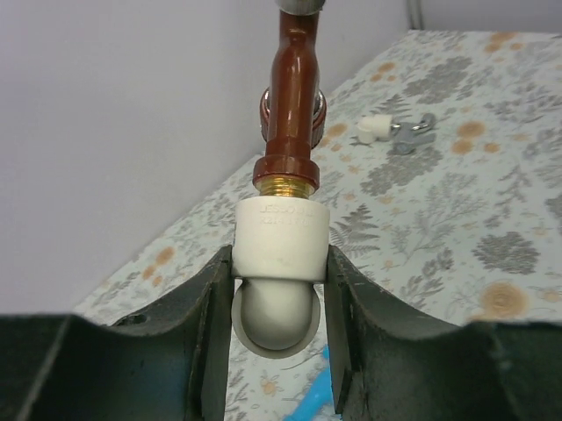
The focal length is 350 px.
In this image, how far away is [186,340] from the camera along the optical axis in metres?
0.068

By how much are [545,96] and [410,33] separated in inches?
15.86

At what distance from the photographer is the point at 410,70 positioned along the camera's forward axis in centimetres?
70.7

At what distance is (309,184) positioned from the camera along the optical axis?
0.440 ft

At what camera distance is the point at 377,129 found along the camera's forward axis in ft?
1.880

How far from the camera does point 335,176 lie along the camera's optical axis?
586 millimetres

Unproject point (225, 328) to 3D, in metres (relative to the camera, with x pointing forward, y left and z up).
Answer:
(0.103, 0.018, -0.035)

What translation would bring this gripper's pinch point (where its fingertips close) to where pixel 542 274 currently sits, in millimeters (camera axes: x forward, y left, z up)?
(204, -268, -45)

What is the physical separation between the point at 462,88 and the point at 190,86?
48.2cm

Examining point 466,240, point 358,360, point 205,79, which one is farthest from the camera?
point 205,79

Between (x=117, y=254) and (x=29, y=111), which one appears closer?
(x=29, y=111)

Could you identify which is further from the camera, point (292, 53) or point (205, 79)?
point (205, 79)

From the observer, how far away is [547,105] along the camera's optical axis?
1.632ft

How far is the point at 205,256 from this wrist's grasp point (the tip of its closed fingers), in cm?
46.5

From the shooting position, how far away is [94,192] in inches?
23.35

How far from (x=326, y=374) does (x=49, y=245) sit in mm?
516

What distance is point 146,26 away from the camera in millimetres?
539

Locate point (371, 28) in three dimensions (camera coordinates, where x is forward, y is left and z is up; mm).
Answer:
(787, -195, 422)

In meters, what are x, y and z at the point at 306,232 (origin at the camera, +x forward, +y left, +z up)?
(0.122, -0.007, -0.008)

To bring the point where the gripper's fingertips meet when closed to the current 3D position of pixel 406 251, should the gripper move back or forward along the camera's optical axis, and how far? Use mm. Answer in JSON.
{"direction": "forward", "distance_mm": 288}

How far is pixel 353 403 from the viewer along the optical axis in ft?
0.266

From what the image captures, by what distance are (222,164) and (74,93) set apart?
0.932 ft

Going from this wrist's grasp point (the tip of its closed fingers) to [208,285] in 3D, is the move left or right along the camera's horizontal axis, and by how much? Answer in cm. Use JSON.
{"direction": "left", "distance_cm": 2.0}

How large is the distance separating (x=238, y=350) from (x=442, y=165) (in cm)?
38.7

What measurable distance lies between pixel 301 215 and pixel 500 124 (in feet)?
1.692

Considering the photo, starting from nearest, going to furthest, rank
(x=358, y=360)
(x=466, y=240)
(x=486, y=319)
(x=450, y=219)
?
(x=358, y=360), (x=486, y=319), (x=466, y=240), (x=450, y=219)
